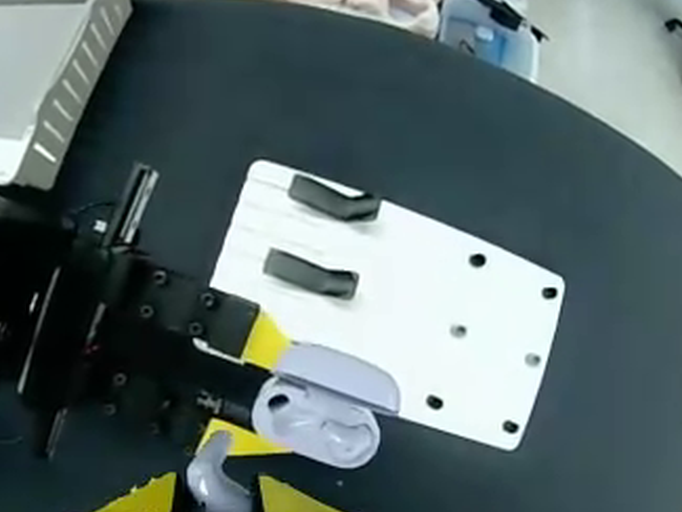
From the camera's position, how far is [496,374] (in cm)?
35.6

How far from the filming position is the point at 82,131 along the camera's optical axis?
0.346m

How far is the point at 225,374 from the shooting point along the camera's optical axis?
16.5 centimetres

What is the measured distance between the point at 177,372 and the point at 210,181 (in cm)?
22.7

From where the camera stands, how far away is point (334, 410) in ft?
0.511

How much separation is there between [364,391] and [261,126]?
0.917 feet

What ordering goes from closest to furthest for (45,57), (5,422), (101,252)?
(101,252)
(5,422)
(45,57)

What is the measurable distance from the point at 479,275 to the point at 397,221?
0.275ft

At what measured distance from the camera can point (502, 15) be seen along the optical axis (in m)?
1.058

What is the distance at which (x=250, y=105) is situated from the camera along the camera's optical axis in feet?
1.211

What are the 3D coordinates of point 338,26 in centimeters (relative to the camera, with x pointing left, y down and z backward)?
(-1.1, -22.5, -39.6)

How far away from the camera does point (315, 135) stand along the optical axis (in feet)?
1.221

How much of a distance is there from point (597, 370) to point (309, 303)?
29.8 cm

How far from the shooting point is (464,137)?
393mm

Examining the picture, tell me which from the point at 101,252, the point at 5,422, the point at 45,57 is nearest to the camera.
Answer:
the point at 101,252

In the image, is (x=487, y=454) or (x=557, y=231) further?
(x=557, y=231)

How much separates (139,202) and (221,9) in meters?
0.321

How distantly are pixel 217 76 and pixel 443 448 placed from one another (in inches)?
14.99

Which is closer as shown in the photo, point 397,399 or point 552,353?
point 397,399

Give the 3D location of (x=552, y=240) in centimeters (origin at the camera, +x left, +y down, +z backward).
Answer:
(-20.5, -2.0, -39.1)

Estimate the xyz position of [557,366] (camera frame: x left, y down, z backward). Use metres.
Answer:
(-0.209, 0.093, -0.375)

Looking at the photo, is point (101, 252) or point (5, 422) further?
point (5, 422)

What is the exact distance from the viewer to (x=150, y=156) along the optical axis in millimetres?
350
